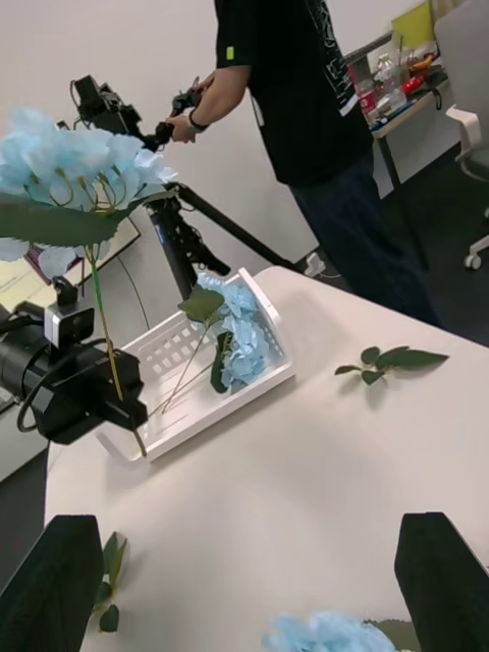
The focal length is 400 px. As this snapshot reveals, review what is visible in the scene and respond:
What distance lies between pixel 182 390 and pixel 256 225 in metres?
1.71

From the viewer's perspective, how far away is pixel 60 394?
1.250 ft

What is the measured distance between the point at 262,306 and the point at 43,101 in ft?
5.49

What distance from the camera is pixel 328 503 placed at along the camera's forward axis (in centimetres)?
48.4

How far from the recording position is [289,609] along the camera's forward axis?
41.5 cm

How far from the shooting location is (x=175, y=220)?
3.865 feet

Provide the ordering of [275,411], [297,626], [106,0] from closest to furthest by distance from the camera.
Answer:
1. [297,626]
2. [275,411]
3. [106,0]

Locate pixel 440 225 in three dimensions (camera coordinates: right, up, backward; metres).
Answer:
(1.074, 0.543, -2.122)

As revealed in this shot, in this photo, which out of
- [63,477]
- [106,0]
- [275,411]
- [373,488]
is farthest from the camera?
[106,0]

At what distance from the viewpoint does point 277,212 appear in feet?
7.77

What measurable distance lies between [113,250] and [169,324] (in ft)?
4.43

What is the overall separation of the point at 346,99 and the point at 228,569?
41.35 inches

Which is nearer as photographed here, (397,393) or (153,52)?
(397,393)

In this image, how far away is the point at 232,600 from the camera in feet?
1.49

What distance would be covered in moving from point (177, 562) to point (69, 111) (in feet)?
6.30

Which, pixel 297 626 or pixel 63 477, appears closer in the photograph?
pixel 297 626

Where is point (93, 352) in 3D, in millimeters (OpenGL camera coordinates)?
(-150, -26, -412)

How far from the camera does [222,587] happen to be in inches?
18.53

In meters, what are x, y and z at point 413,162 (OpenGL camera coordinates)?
(1.135, 1.078, -2.595)

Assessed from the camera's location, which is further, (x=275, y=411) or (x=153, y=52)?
(x=153, y=52)

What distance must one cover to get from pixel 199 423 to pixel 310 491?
229 millimetres

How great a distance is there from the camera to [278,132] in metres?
1.04

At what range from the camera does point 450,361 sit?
0.55 meters
